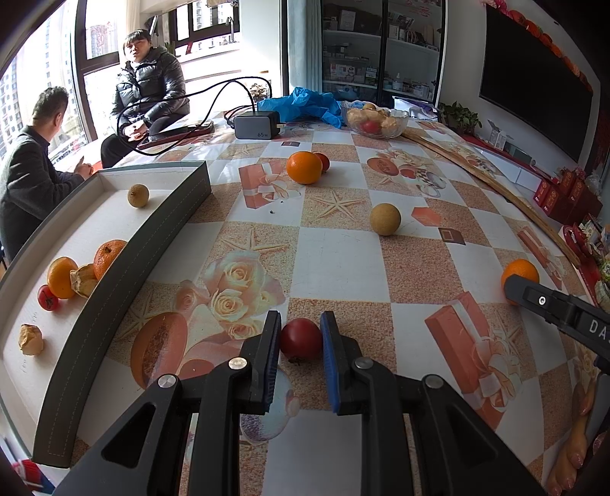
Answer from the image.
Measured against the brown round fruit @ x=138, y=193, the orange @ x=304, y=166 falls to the right in the image.
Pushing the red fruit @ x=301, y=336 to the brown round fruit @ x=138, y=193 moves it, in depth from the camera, farther
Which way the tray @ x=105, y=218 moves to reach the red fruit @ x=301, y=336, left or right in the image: right.
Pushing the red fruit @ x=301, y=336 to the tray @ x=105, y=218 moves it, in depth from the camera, farther
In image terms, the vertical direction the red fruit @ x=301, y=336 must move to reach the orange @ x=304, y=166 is up.
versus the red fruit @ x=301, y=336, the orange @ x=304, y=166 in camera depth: farther
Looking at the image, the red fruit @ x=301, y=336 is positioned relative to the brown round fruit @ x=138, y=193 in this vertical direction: down.
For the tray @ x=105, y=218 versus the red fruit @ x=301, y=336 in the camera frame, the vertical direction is up.
